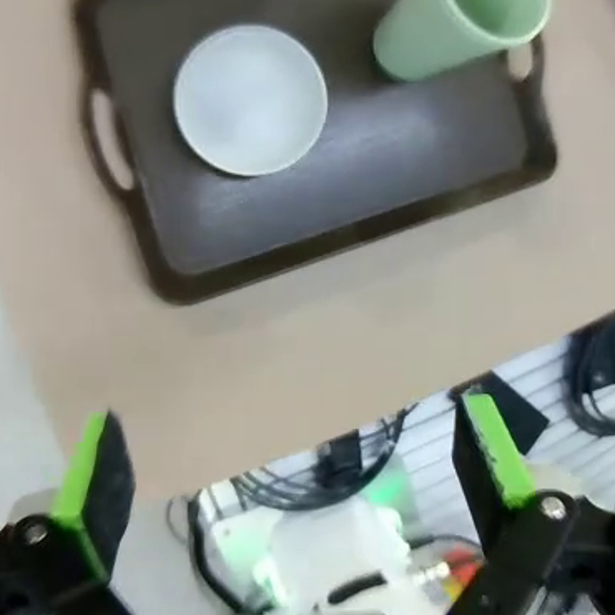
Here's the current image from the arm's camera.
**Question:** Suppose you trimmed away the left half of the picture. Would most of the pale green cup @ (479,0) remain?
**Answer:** yes

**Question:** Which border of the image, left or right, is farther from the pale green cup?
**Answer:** left

